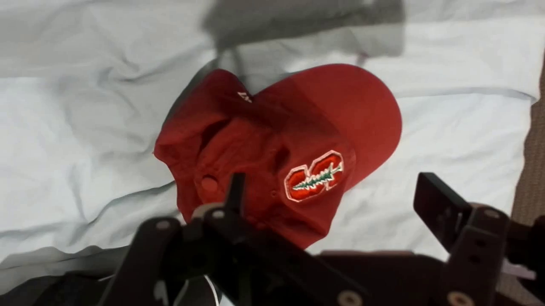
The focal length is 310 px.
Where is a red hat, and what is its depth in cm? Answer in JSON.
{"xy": [307, 135], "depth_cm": 23.9}
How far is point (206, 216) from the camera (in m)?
0.114
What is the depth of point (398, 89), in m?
0.304
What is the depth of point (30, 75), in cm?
28.1
